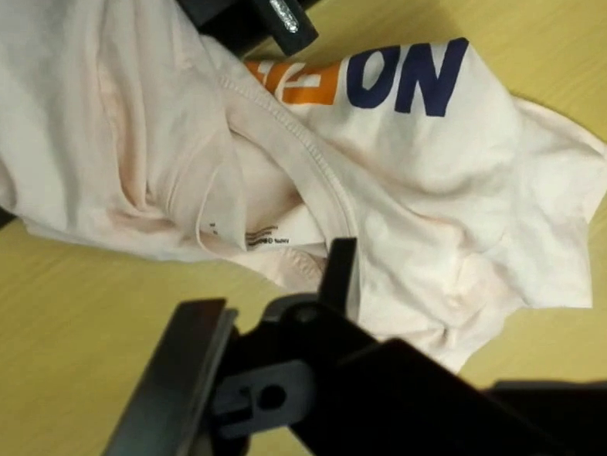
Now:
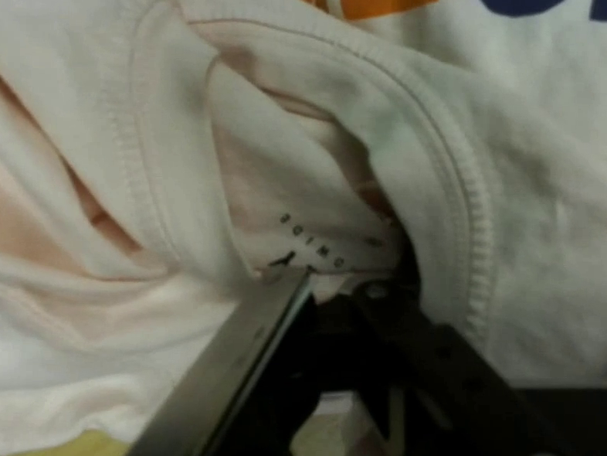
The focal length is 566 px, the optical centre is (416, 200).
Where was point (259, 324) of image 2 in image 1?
on the gripper
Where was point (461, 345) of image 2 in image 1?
on the gripper
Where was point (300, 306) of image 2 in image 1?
on the gripper
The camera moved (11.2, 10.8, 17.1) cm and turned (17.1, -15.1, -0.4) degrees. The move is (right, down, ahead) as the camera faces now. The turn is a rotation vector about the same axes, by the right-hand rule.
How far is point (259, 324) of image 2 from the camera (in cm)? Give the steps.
In image 1: it moves with the camera, so can't triangulate
Depth by eye ~ 10.9 cm
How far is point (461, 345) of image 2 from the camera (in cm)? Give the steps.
In image 1: it moves with the camera, so can't triangulate
Depth by eye ~ 9.8 cm
